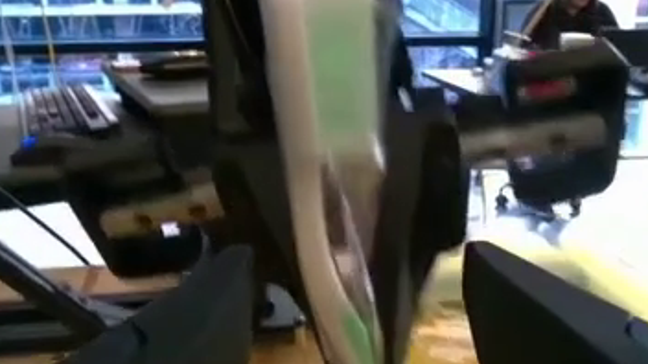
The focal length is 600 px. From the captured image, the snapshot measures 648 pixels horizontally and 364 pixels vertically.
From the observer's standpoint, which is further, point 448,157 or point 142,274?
point 142,274

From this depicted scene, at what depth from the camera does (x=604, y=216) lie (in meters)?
3.17

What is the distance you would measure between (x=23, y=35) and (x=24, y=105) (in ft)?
7.32

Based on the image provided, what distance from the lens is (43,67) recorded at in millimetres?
3173

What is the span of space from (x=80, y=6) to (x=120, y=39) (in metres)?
0.27

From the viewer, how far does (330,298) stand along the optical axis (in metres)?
0.13

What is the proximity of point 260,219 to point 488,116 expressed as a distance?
0.270 ft

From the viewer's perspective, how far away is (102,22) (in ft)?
10.36

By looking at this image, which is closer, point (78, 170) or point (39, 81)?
point (78, 170)

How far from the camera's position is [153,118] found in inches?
37.14

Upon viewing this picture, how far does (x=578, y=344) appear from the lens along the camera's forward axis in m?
0.07

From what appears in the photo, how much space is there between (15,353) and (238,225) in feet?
1.48

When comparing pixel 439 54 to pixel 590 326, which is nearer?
pixel 590 326

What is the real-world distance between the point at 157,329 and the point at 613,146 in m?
0.17

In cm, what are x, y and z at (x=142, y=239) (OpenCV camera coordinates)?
(-6.5, 2.1, 21.3)

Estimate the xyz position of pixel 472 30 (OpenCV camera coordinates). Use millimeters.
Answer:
(876, -902, 3524)

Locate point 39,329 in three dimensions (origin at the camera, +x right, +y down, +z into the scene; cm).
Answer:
(-26.2, 13.6, 54.5)

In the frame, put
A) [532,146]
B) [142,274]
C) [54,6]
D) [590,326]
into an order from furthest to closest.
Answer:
[54,6] → [142,274] → [532,146] → [590,326]

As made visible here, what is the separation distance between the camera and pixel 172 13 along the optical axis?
3.21 meters

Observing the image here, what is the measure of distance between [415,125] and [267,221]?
0.05 metres

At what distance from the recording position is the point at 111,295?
609mm

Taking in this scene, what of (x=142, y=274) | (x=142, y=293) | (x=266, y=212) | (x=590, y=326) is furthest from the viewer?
(x=142, y=293)

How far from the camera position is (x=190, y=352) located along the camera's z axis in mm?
67
